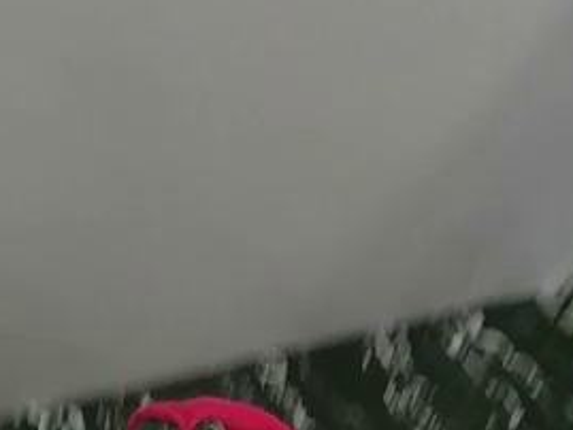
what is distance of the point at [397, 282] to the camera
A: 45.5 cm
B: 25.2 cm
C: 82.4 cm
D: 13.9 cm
C
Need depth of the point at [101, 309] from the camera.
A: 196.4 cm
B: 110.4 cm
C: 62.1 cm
C
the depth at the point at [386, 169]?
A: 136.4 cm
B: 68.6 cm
B
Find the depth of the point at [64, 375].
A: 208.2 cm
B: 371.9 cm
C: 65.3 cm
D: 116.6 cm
C
